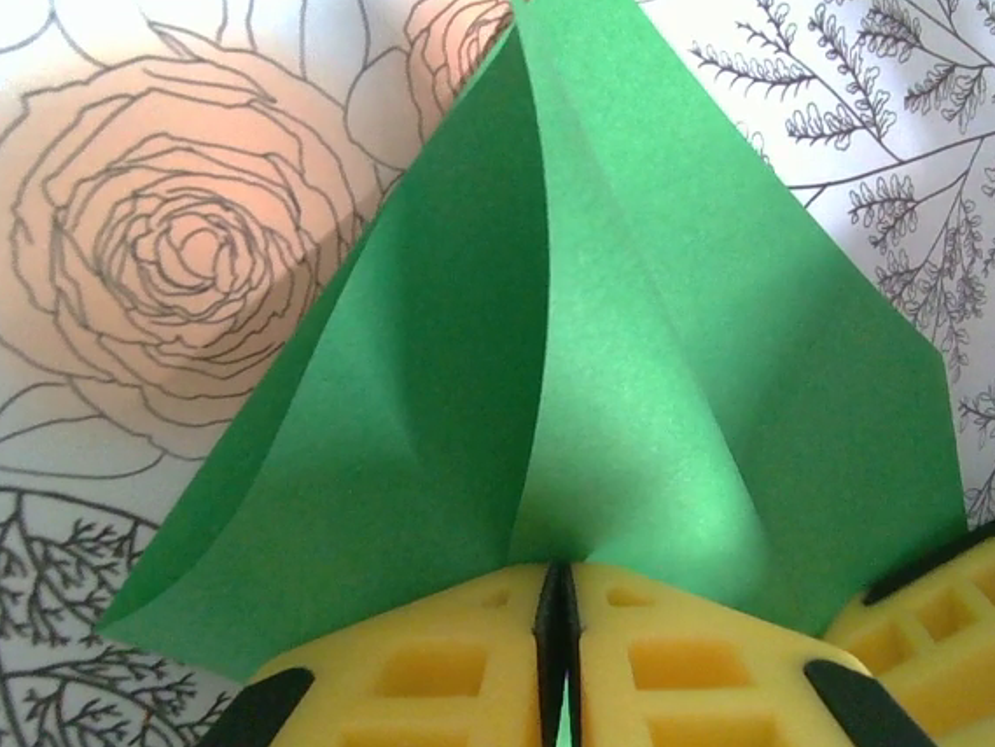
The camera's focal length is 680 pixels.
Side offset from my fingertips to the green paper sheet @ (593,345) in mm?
4 mm right
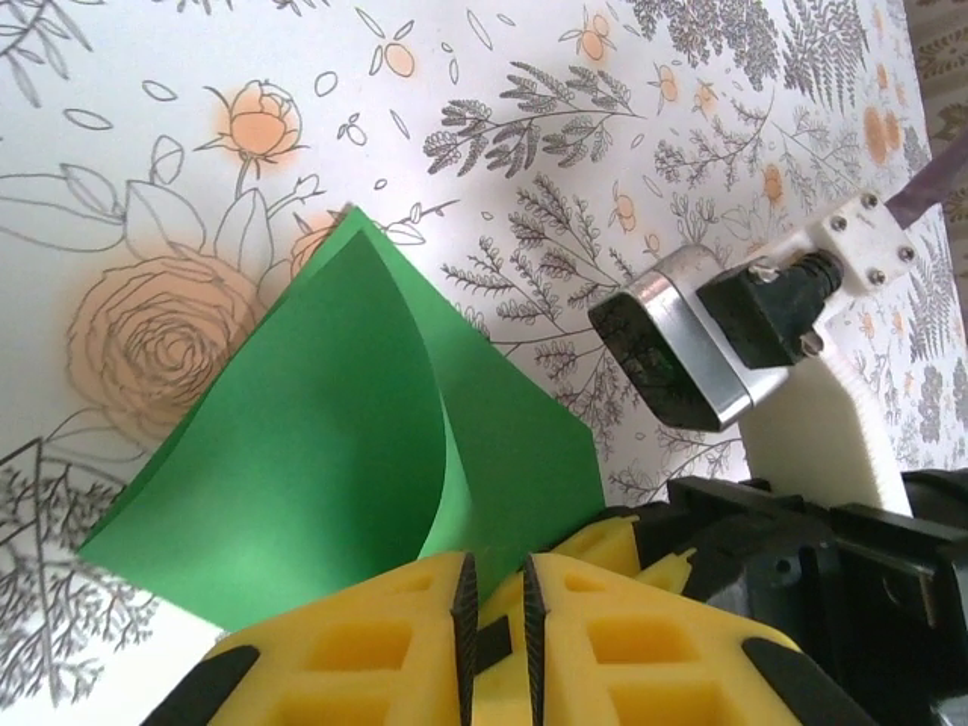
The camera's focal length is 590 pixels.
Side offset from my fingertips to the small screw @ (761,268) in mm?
57 mm right
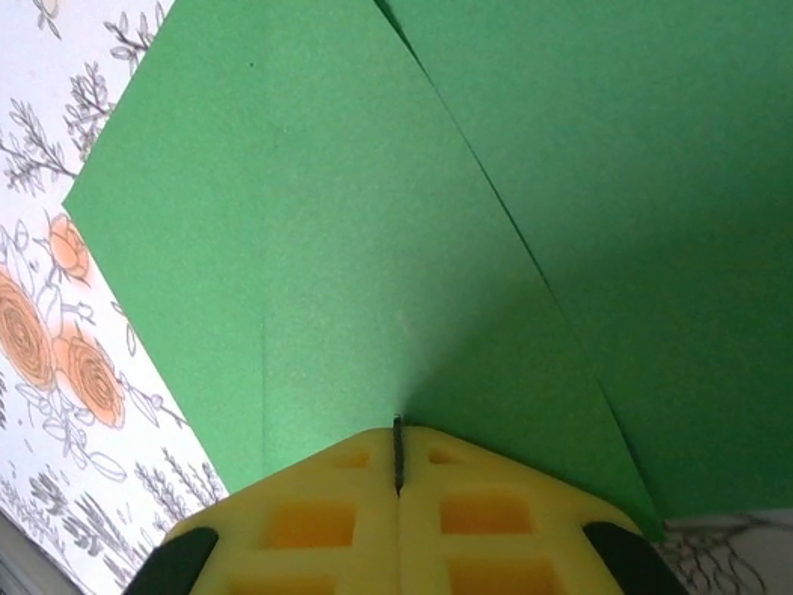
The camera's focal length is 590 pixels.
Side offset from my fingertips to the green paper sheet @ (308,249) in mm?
14 mm left
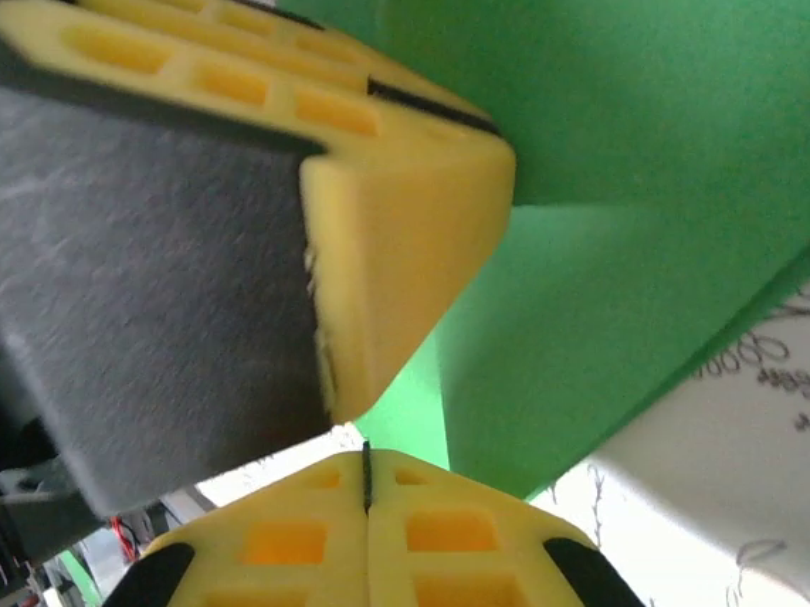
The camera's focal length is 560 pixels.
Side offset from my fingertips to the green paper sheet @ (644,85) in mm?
34 mm right
